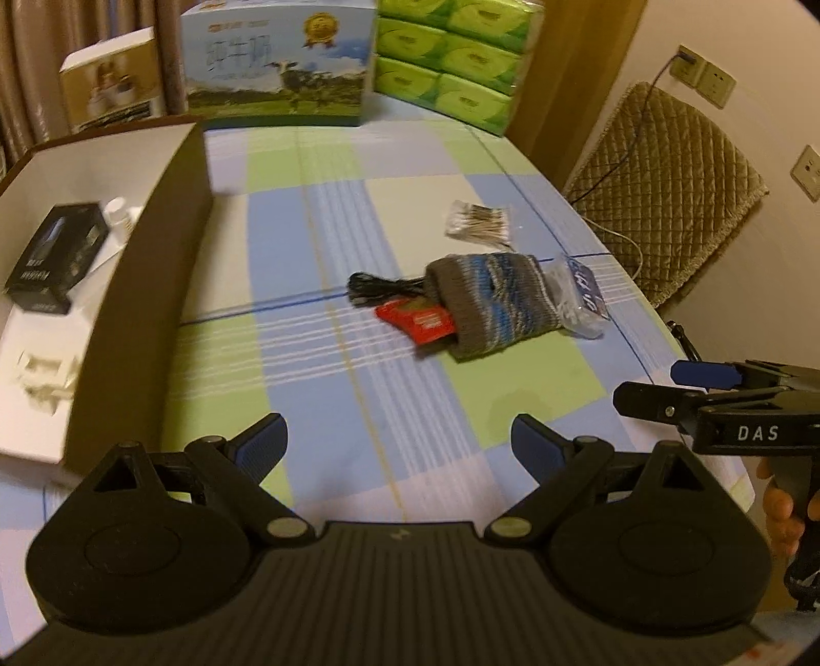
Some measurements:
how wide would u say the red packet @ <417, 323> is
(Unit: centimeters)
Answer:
~3.4 centimeters
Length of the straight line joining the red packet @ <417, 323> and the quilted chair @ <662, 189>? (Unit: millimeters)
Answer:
~752 millimeters
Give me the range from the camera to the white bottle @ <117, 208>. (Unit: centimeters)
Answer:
~29.6 centimeters
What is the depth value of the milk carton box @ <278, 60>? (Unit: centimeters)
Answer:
~41.2 centimeters
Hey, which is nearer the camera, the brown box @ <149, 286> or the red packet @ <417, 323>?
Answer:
the brown box
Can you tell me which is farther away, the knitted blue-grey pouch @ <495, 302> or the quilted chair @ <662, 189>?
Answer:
the quilted chair
